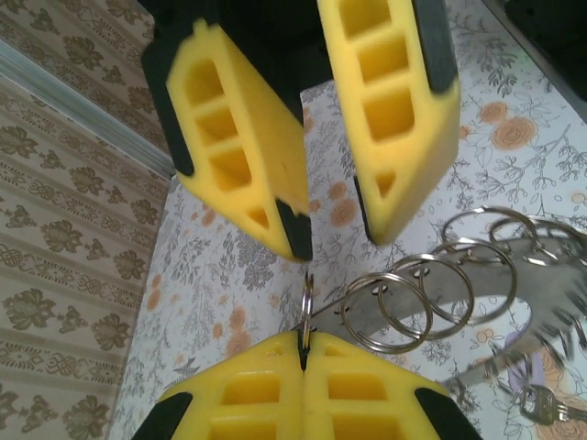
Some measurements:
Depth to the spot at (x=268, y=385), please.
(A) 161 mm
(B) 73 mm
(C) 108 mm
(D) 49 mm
(B) 73 mm
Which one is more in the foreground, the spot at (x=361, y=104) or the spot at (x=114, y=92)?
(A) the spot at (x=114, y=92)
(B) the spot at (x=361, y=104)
(B) the spot at (x=361, y=104)
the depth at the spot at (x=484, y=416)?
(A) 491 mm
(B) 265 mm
(B) 265 mm
